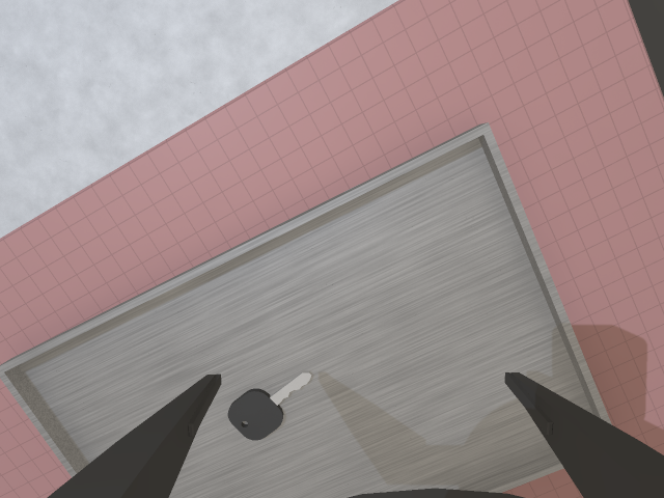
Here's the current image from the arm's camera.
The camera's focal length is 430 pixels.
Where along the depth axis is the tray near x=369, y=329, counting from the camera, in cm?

About 22.4 centimetres

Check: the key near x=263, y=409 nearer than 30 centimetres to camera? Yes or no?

Yes

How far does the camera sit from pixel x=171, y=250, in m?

About 0.220 metres

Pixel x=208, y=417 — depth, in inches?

About 9.4 inches

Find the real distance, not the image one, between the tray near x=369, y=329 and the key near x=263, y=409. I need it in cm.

About 7.3 centimetres

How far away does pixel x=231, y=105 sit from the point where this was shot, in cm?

About 20.4 centimetres

